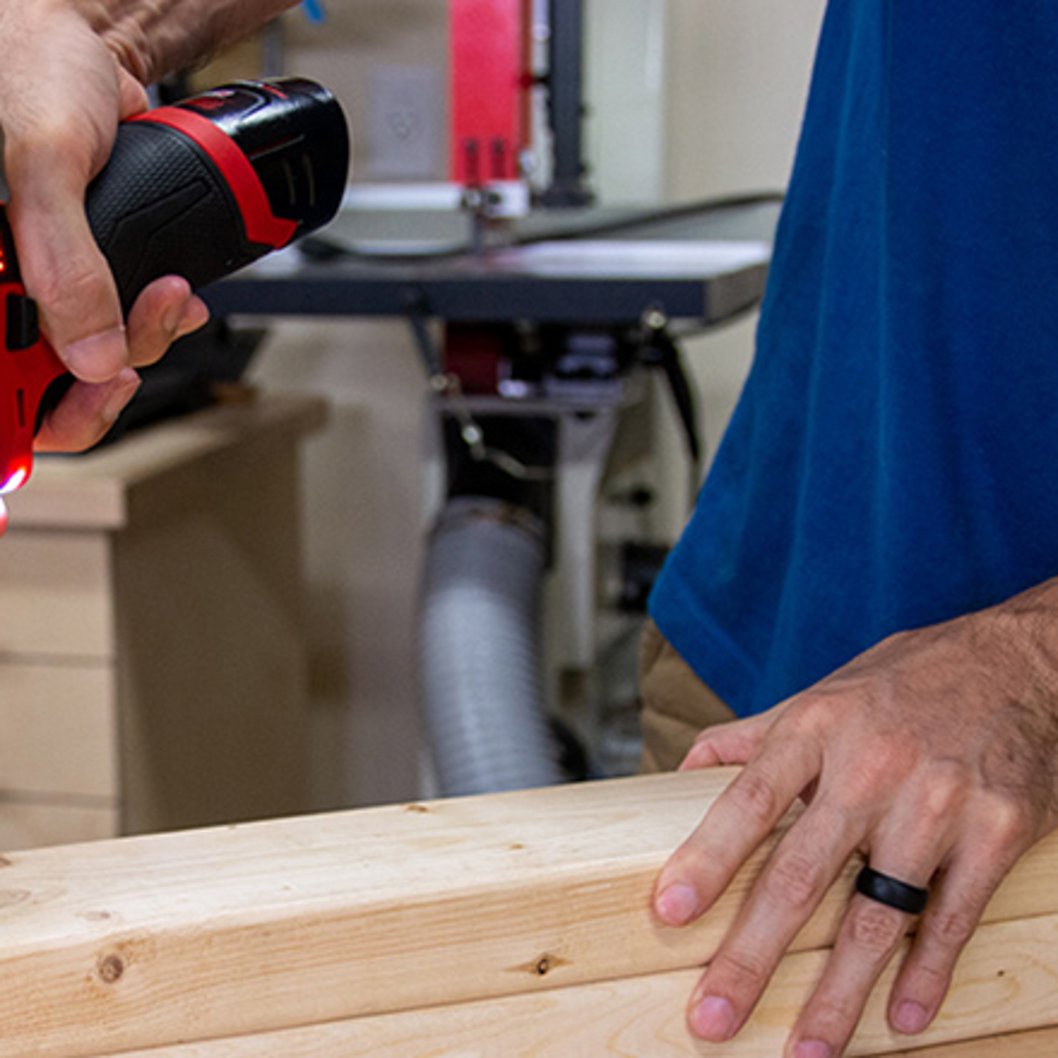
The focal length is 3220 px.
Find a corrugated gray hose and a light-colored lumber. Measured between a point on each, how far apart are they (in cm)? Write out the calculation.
Corrugated gray hose: at (484, 652), depth ≈ 207.6 cm
Light-colored lumber: at (619, 1032), depth ≈ 114.2 cm
Gap across the image ≈ 16.5 cm
Depth gap = 207.6 - 114.2 = 93.4 cm
Total distance = √(gap across the image² + depth gap²) = √(16.5² + 93.4²) = 94.8 cm
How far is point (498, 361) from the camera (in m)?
2.09
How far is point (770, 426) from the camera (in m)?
1.45
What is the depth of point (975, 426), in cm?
131.2
